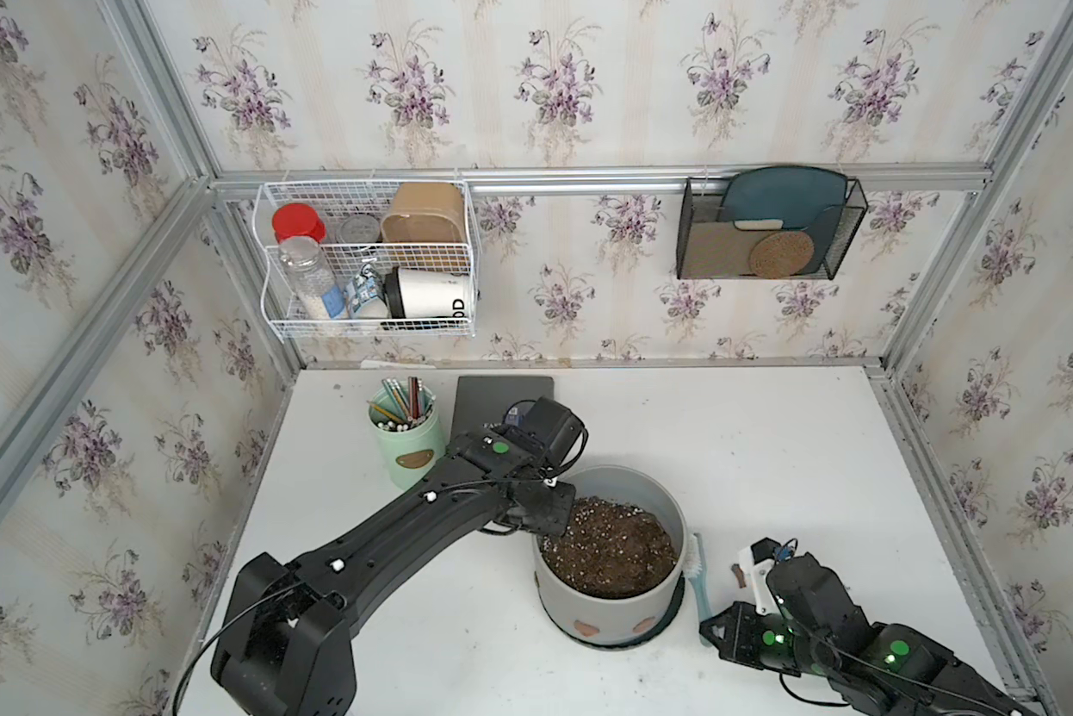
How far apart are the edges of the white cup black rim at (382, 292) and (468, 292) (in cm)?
12.5
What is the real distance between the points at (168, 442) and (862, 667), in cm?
92.3
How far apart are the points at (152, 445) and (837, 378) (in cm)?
115.3
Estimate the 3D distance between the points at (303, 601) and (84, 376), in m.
0.45
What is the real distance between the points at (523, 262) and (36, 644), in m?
0.83
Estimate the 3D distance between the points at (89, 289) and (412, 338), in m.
0.55
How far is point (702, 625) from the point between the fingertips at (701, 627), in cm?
0.8
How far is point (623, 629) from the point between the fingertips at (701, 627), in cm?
10.0
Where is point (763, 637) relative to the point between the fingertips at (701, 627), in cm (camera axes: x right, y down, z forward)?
4.6, -2.6, -11.0
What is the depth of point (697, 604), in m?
0.83
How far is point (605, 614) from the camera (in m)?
0.81
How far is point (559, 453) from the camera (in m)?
0.68
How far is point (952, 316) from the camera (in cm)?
111.3
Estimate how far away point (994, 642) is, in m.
0.90
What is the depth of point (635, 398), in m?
1.18
